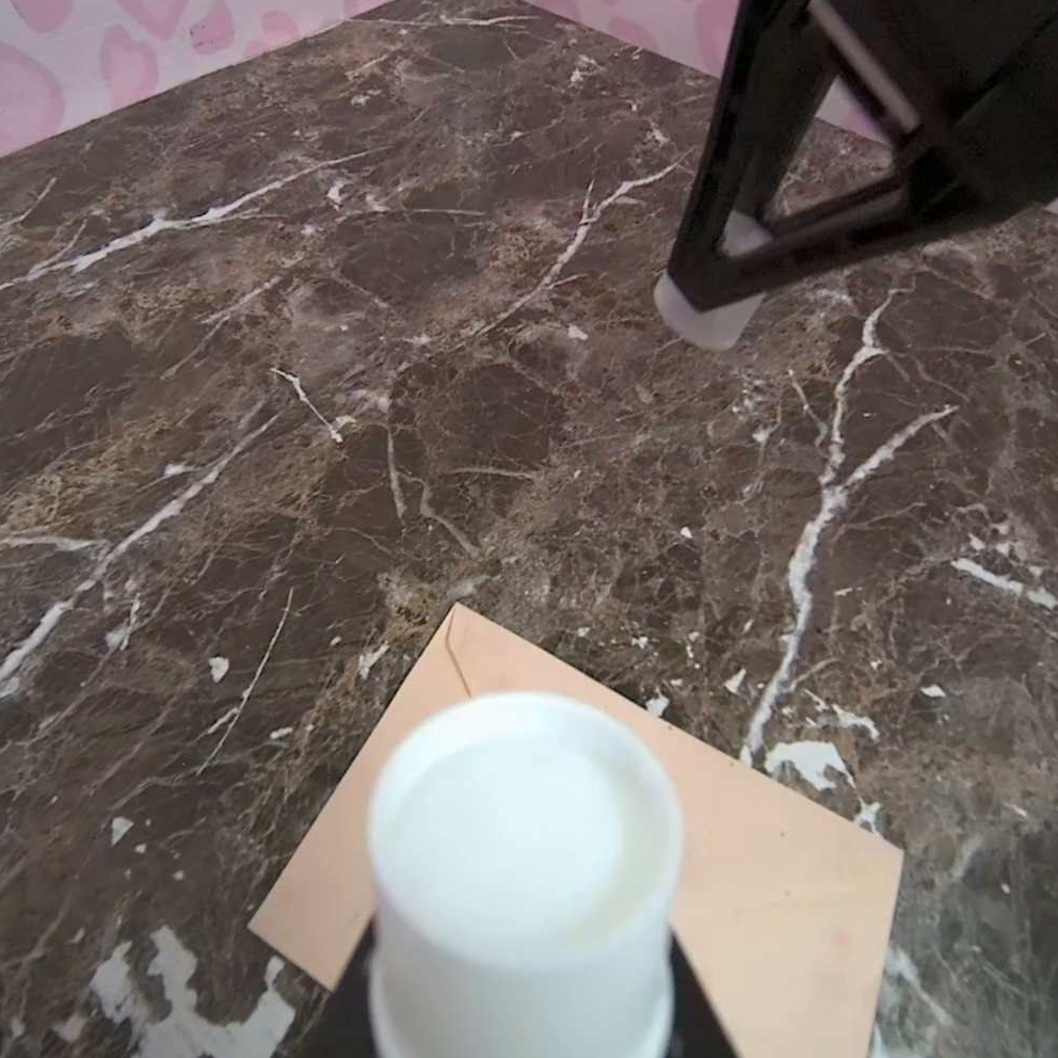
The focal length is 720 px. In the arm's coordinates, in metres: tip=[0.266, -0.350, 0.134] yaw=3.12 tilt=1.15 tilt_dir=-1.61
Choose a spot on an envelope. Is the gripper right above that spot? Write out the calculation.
Envelope: pixel (786, 896)
Spot straight below the gripper: (507, 920)
Gap right in the image ~ 0.087 m
Gap up in the image ~ 0.029 m
Image right, in the arm's axes = (cos(yaw), sin(yaw)) = (cos(3.12), sin(3.12)) = (-1.000, 0.022)
Image up, in the arm's axes = (-sin(yaw), cos(yaw)) = (-0.022, -1.000)
Move = gap right * image right + gap up * image up = 0.087 * (-1.000, 0.022) + 0.029 * (-0.022, -1.000) = (-0.088, -0.027) m
Target = tip + move = (0.266, -0.350) + (-0.088, -0.027) = (0.178, -0.377) m
Length of the move = sqrt((-0.088)**2 + (-0.027)**2) = 0.092 m
Lined up (within 0.02 m)? 0.092 >= 0.02, so no
